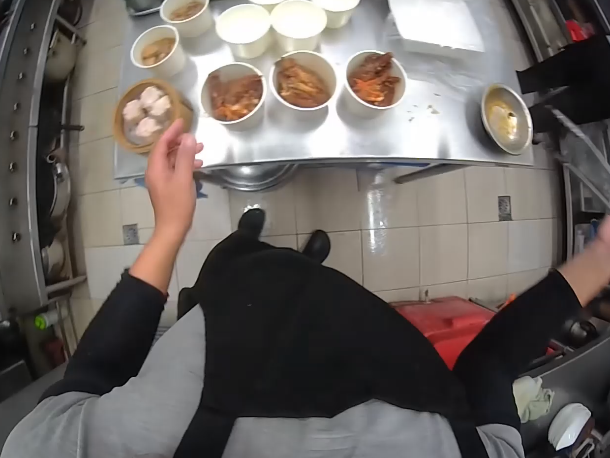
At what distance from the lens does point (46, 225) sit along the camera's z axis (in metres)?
1.091

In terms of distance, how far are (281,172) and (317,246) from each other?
16.82 inches

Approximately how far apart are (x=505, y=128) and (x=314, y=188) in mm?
917

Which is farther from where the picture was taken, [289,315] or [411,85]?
[411,85]

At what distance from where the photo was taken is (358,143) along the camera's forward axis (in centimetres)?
54.8

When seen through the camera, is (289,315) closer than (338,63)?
Yes

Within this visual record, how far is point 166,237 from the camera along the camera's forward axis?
34.9 cm

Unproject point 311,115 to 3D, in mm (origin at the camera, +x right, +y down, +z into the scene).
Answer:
(15, -209, 535)

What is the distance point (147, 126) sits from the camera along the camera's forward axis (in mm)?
450

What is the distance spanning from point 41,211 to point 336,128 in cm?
140.6

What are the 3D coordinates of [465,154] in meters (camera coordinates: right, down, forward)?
(0.338, -0.156, 0.556)

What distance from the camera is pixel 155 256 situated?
1.129 ft

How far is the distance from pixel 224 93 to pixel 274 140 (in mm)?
125

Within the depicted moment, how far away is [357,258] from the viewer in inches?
56.35

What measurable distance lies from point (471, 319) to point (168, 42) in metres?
1.317

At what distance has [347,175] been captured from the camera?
1.400 metres

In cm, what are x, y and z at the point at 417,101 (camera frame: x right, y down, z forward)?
(23.0, -25.2, 53.9)

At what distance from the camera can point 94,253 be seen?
1.439m

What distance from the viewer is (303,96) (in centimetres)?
46.4

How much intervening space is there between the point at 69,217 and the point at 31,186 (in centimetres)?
49.9
